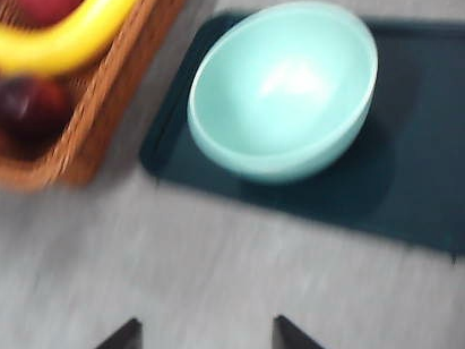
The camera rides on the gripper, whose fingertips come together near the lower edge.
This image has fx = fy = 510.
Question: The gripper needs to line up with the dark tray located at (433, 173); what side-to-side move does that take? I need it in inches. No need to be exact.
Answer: right 6

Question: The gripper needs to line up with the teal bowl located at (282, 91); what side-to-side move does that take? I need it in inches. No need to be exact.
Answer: right 2

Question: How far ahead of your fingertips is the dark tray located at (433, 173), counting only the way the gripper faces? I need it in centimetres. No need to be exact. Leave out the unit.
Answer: 20

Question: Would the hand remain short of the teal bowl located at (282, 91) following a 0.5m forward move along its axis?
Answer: No.

